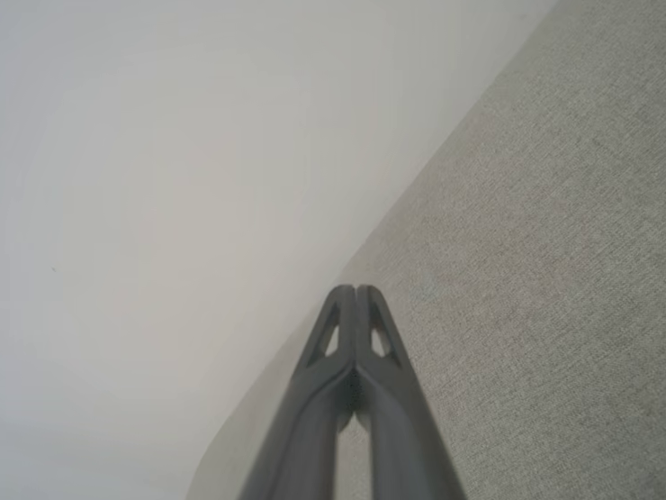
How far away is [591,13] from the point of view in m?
0.287

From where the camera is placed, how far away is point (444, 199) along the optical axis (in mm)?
342

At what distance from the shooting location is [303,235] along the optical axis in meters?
0.659

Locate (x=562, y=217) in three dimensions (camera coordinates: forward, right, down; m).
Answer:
(0.221, 0.117, -0.017)

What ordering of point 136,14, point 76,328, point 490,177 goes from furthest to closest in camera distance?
point 76,328 → point 136,14 → point 490,177

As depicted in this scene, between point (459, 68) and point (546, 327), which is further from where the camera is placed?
point (459, 68)

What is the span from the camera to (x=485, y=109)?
1.171 ft

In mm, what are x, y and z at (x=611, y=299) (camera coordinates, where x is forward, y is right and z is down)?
(178, 115, 20)

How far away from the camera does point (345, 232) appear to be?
0.660 m

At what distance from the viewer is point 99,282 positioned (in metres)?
0.664

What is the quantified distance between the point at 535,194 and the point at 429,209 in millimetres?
113

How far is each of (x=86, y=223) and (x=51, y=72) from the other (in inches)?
7.86

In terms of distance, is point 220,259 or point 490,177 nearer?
point 490,177

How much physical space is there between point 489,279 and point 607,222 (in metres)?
0.070

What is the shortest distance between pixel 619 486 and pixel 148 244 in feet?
2.048

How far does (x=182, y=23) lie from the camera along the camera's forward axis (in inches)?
20.62

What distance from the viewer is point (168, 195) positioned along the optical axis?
623 millimetres

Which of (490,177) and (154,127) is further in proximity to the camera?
(154,127)

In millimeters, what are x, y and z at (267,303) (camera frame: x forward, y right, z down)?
(700, -102, 82)

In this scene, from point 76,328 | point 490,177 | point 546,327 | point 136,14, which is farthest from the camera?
point 76,328

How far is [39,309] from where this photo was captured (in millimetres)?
683

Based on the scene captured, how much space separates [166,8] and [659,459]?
590 mm

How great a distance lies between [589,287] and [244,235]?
20.37 inches
